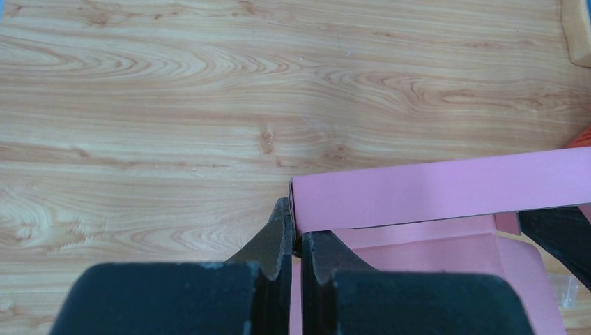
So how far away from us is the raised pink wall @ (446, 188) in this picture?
106 mm.
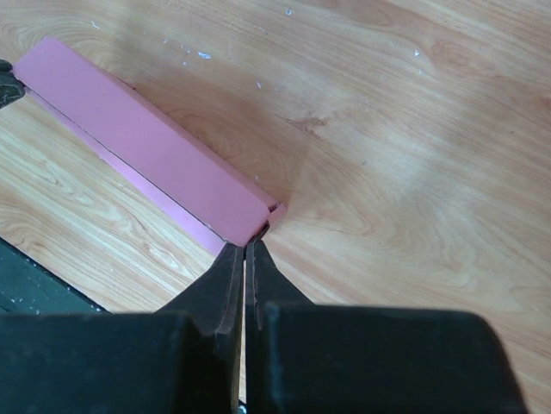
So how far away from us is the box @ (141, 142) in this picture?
155 mm.
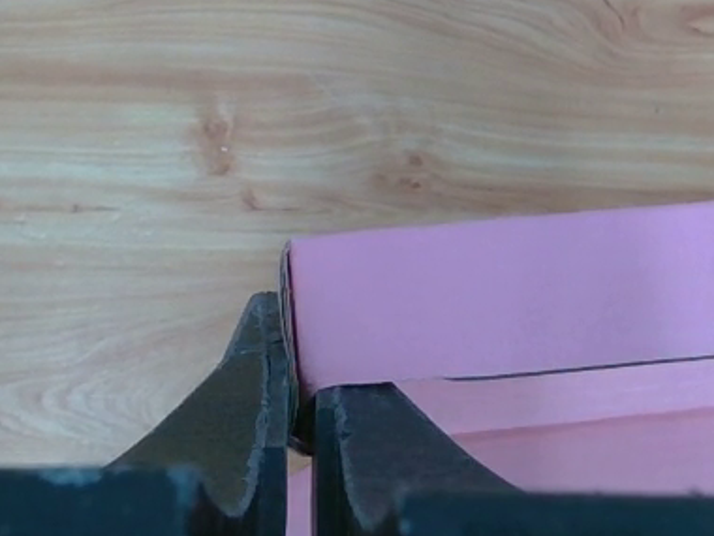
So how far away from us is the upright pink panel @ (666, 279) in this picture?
109 mm.
